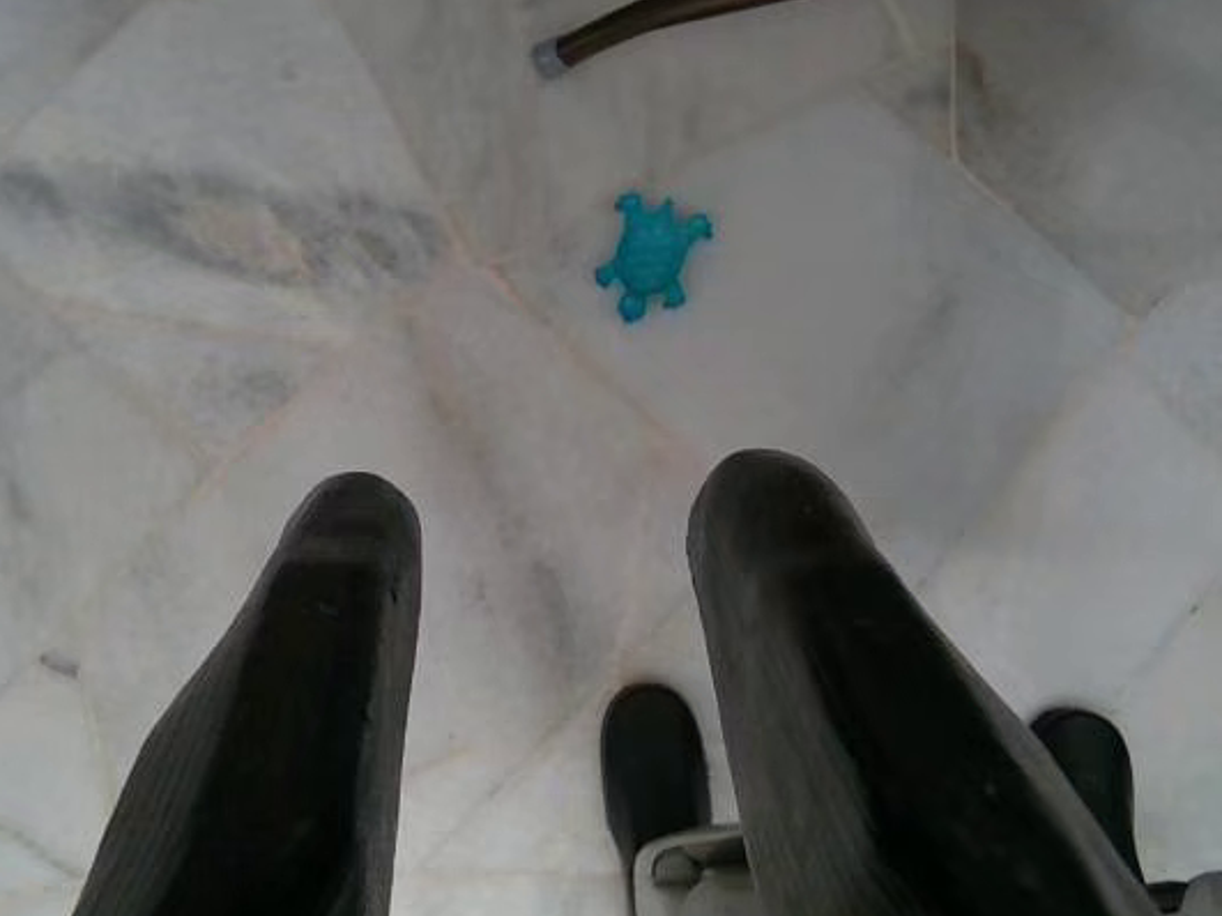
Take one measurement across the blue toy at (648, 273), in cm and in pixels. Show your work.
True size ≈ 9.4 cm
Edges: (634, 321), (670, 200)
Size in the image = √((670 − 634)² + (321 − 200)²) = 126 px
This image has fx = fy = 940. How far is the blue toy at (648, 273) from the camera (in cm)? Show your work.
Distance from the camera = focal length × true size ÷ size in the image = 940 × 9.4 ÷ 126 = 70.1 cm
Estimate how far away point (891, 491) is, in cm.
65.4
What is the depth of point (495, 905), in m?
0.647
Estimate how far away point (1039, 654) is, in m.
0.635
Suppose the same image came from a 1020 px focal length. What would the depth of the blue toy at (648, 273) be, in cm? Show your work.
Distance from the camera = focal length × true size ÷ size in the image = 1020 × 9.4 ÷ 126 = 76.1 cm
